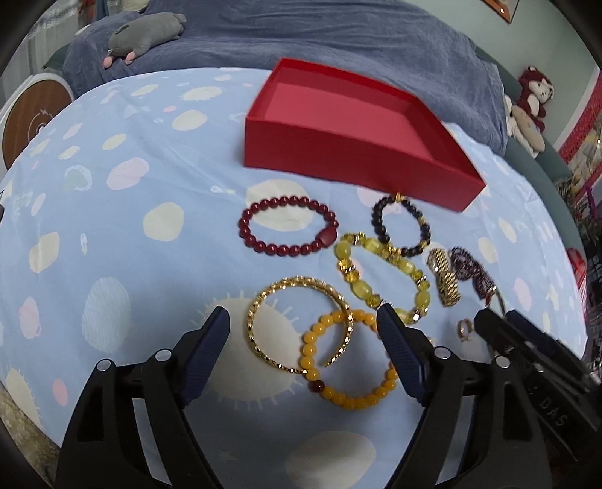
As seen in the photo, which lies farther from the camera: the empty red box at pixel (350, 127) or the point at (139, 311)?
the empty red box at pixel (350, 127)
Please report how much more distance separates the camera from the point at (307, 47) than from the point at (434, 273).
~21.3 in
what is distance of the point at (167, 178) to the camera
~6.6 in
Give me the direct distance from the point at (434, 273) to the empty red box at pixel (350, 127).
~8.1 in
